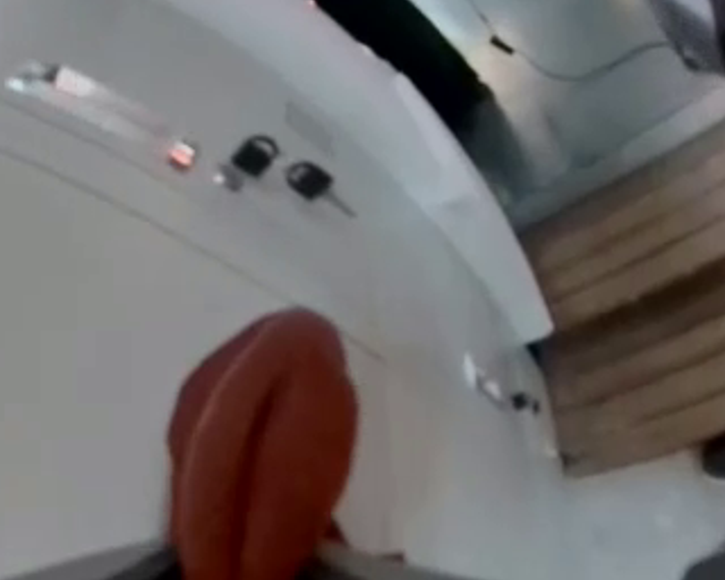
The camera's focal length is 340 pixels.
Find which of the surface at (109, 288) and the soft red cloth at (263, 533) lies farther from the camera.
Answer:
The surface at (109, 288)
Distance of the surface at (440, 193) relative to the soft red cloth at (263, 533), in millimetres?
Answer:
544 millimetres
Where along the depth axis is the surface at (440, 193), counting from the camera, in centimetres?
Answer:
55.1 centimetres
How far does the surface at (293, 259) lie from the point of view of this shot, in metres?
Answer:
0.206 metres
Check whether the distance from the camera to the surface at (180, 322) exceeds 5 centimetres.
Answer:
Yes
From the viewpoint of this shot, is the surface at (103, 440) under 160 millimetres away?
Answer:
Yes
